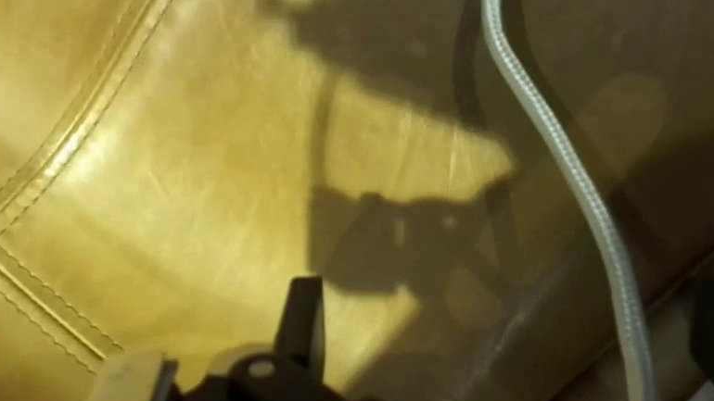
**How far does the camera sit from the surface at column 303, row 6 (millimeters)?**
around 234 millimeters

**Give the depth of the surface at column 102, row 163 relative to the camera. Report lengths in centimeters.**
around 25.6 centimeters

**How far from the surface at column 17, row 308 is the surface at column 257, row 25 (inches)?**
around 5.3 inches

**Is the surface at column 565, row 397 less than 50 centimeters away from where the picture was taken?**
yes

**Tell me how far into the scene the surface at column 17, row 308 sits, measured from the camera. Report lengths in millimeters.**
around 254 millimeters

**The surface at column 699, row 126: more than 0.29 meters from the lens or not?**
no

